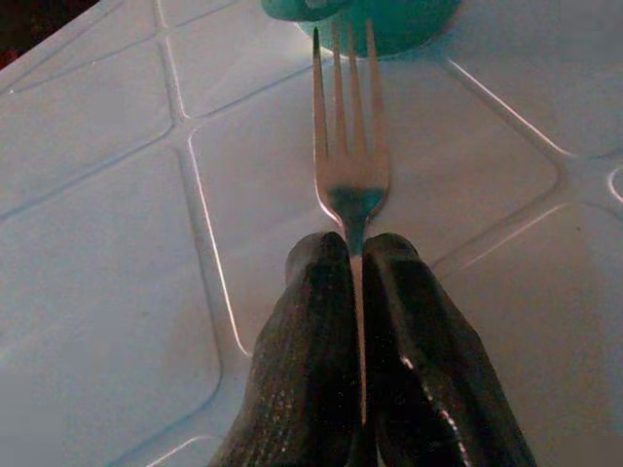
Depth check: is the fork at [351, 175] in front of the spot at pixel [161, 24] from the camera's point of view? yes
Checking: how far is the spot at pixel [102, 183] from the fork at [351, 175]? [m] 0.092 meters
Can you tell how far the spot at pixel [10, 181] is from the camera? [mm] 151 millimeters
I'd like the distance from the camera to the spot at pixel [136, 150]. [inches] 5.8 inches
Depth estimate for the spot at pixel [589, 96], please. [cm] 12.2 centimeters
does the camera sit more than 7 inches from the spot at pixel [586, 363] no
